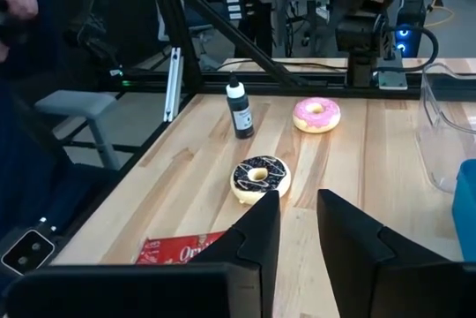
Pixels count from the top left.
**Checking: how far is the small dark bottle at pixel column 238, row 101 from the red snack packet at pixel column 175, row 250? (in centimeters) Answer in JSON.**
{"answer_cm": 23.8}

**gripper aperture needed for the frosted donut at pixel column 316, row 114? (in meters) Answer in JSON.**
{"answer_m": 0.080}

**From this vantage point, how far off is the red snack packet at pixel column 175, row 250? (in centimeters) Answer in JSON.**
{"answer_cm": 33.3}

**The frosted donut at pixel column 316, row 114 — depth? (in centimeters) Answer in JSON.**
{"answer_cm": 49.0}

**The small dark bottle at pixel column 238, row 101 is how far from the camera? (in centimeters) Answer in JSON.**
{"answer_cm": 45.4}

